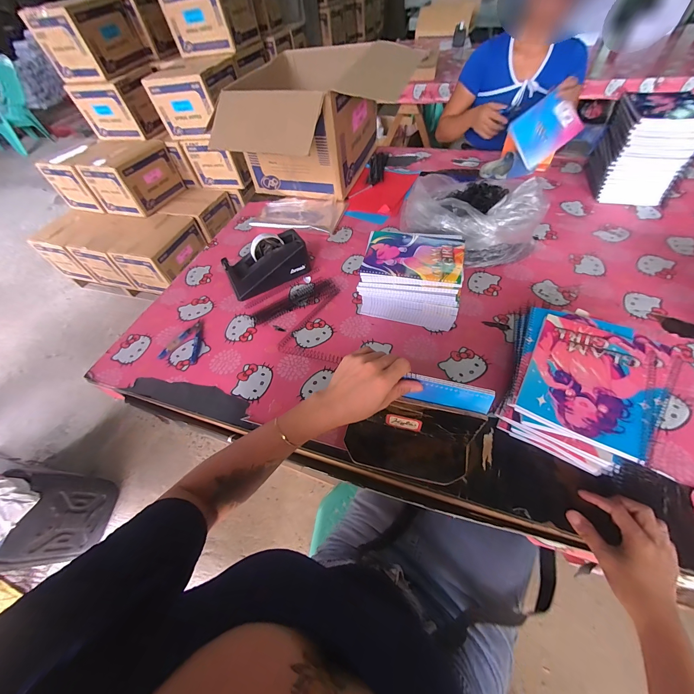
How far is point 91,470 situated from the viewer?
142.5cm

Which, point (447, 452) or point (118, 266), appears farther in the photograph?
point (118, 266)

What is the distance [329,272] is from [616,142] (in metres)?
0.88

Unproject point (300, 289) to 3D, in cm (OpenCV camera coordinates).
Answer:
(-11.7, -14.6, 75.0)

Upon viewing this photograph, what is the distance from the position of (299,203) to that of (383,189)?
294 mm

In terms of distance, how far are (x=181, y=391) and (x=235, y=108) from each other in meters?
0.79

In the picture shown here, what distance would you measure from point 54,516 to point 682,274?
2.07 m

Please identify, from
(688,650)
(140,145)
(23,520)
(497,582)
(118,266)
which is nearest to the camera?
(688,650)

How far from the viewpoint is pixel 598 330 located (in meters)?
0.47

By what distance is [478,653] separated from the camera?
40.8 centimetres

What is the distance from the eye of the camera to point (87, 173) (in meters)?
2.04

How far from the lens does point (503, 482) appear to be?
18.02 inches

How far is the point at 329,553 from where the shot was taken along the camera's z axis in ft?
1.78

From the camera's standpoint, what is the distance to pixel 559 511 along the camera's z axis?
426 millimetres

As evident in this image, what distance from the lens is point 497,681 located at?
40.5 centimetres

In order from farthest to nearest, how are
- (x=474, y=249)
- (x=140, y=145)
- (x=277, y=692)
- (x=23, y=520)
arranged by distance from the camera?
(x=140, y=145)
(x=23, y=520)
(x=474, y=249)
(x=277, y=692)

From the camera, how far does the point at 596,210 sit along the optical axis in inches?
34.01

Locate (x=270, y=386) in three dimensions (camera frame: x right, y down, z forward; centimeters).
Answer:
(-15.3, 7.8, 59.3)

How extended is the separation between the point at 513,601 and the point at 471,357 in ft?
1.30

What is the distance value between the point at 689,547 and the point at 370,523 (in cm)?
44.7

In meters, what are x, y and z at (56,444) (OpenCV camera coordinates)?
(-1.552, 0.521, 1.587)

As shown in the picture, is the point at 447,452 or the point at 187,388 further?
the point at 187,388
